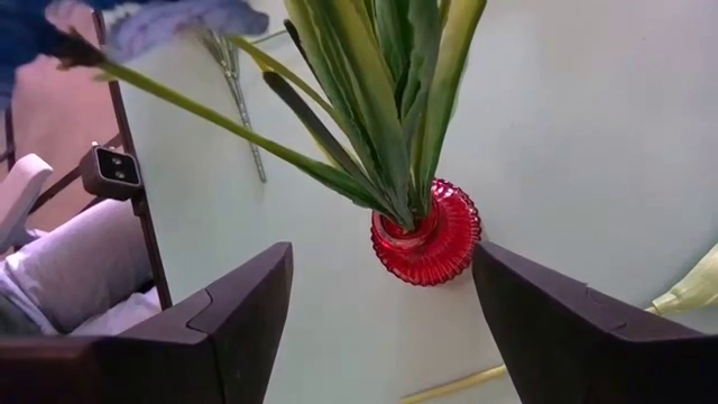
Measured at the fingertips, my distance to the red vase is 6.8 centimetres.
